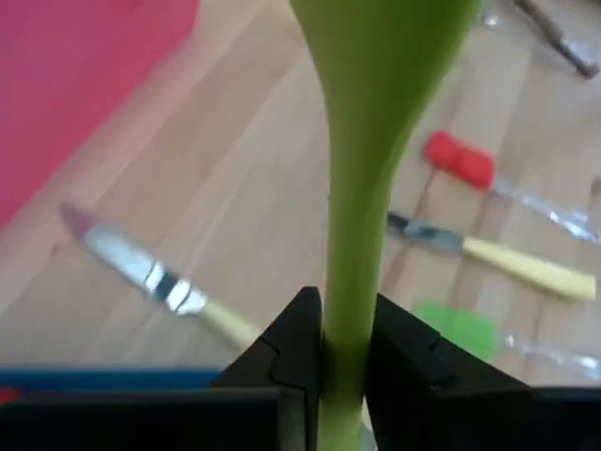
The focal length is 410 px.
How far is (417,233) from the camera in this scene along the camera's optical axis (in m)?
0.299

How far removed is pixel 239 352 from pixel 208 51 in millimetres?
223

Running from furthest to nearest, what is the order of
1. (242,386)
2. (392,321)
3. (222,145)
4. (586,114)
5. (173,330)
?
(586,114) → (222,145) → (173,330) → (392,321) → (242,386)

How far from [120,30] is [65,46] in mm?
40

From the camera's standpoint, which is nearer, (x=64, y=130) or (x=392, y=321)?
(x=392, y=321)

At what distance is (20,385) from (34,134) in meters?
0.149

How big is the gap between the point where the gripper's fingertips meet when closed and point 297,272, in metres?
0.158

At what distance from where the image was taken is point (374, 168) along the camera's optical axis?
0.064 meters

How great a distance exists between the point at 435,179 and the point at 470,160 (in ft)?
0.120

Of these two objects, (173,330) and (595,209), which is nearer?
(173,330)

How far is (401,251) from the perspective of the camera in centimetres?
29.3

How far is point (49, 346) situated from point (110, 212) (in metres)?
0.083

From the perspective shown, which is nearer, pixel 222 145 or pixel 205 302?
pixel 205 302

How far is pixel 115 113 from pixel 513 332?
32.0 centimetres

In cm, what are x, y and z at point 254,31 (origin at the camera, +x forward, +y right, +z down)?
(32.9, -3.7, -15.7)

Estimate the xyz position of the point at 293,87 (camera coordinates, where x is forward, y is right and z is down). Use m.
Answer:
(0.320, -0.006, -0.109)

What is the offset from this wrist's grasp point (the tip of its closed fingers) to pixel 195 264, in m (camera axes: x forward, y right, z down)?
(0.141, -0.073, 0.004)

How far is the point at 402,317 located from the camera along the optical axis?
0.276 feet

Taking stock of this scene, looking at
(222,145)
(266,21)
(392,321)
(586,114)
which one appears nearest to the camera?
(392,321)

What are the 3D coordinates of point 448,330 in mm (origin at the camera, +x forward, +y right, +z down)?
(274, 100, 71)

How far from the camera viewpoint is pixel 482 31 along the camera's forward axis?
1.324 feet

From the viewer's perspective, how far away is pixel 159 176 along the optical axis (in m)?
0.265

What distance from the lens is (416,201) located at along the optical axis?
0.312 meters

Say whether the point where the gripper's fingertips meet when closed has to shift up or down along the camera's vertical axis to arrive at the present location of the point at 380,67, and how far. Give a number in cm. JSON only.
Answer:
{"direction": "up", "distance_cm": 4.2}

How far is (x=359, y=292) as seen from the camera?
74 millimetres

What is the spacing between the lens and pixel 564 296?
0.317m

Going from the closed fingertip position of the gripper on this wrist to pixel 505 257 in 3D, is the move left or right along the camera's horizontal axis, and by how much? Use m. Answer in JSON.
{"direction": "right", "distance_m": 0.149}
